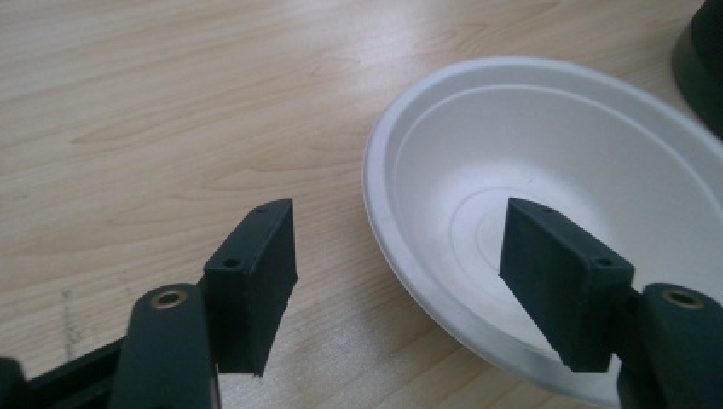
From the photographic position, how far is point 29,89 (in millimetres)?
203

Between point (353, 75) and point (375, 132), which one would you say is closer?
point (375, 132)

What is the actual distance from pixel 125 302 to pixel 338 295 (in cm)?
8.2

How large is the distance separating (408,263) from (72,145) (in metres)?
0.181

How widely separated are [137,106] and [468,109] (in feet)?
0.567

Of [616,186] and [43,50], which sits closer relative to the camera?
[616,186]

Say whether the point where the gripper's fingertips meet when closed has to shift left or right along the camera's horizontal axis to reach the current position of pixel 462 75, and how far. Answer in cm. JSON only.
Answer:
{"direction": "right", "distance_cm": 3.2}

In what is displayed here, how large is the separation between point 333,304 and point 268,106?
0.117 metres

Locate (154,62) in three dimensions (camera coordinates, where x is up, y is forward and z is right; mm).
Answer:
(85, 220, -125)

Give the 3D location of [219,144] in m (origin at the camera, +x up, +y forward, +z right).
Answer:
(0.031, 0.187, -0.072)

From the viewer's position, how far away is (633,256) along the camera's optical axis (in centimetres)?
15.0

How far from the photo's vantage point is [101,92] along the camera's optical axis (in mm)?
204

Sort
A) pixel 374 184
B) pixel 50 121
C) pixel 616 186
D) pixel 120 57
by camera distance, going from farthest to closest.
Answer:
pixel 120 57 → pixel 50 121 → pixel 616 186 → pixel 374 184

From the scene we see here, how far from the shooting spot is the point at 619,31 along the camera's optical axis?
26.4 centimetres

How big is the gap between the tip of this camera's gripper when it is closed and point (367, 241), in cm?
4.8

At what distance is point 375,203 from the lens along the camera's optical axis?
0.114 m

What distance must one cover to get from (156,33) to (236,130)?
0.353 ft

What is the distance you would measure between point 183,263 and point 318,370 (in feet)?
0.230

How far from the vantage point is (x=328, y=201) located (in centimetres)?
17.1

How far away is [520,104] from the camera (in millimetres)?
163

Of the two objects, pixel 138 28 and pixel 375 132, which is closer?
pixel 375 132

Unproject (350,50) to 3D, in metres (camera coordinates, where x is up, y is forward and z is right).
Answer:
(0.098, 0.236, -0.007)

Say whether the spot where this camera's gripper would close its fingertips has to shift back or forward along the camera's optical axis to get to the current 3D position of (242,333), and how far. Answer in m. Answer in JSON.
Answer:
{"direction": "back", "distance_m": 0.043}

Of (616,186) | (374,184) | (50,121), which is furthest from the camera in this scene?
(50,121)

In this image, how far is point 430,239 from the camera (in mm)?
157

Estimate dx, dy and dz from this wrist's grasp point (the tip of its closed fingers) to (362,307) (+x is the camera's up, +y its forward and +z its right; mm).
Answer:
(-33, 31, -9)

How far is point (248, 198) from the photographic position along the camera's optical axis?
0.557ft
